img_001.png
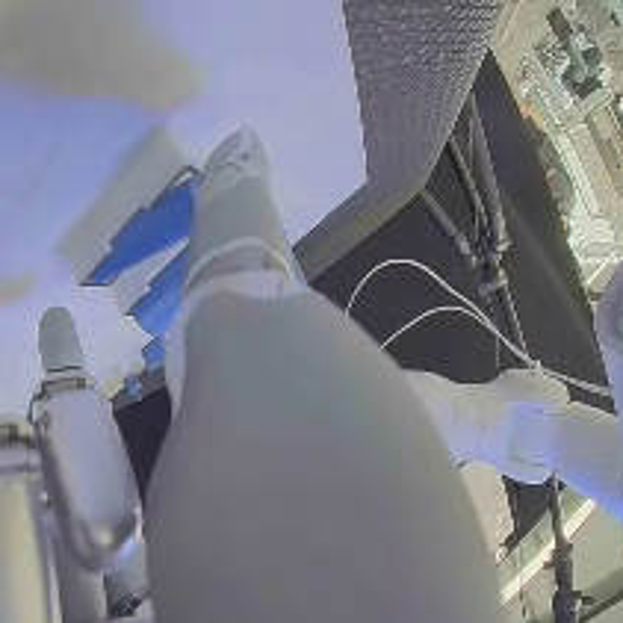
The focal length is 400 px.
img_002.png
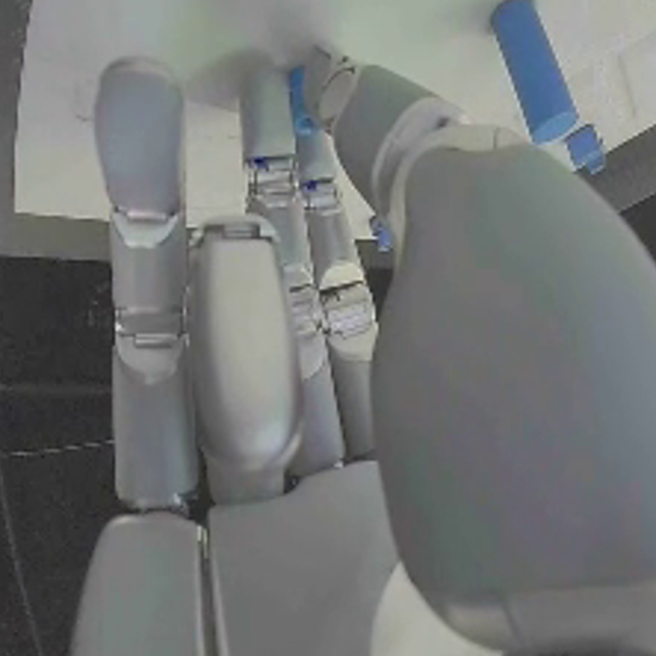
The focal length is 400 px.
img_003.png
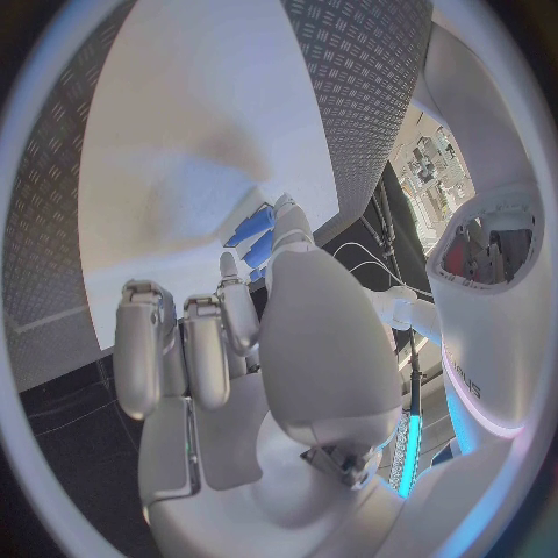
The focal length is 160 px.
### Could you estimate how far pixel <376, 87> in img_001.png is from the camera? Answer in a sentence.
The depth at pixel <376, 87> in img_001.png is 0.217 m.

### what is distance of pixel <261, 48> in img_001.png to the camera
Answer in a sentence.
The photo places pixel <261, 48> in img_001.png at a depth of 0.123 m.

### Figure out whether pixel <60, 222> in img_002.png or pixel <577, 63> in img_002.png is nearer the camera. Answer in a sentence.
From the camera's viewpoint, the closer of pixel <577, 63> in img_002.png and pixel <60, 222> in img_002.png is pixel <577, 63> in img_002.png.

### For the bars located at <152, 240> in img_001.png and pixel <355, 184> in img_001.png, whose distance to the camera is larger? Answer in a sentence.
Of the bars located at <152, 240> in img_001.png and pixel <355, 184> in img_001.png, the one farther from the camera is pixel <355, 184> in img_001.png.

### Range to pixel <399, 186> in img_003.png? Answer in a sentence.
The range from the camera to pixel <399, 186> in img_003.png is 1.037 m.

